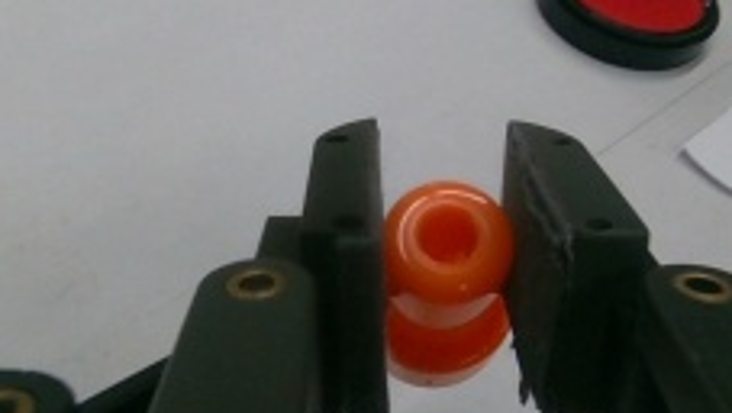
Input: How far does point (533,227) lie from the point of view of this shot?
Options: 4.7 cm | 6.6 cm | 9.5 cm | 13.5 cm
Output: 9.5 cm
Input: i need the depth for point (588,404)
Options: 16.6 cm | 4.6 cm | 8.7 cm
Output: 8.7 cm
Input: Point (66,30) and point (427,362): which of them is farther from the lens?
Options: point (66,30) | point (427,362)
Output: point (66,30)
Input: Is point (53,359) nearer to the camera than point (233,327), or the other way round?
Options: point (233,327) | point (53,359)
Output: point (233,327)
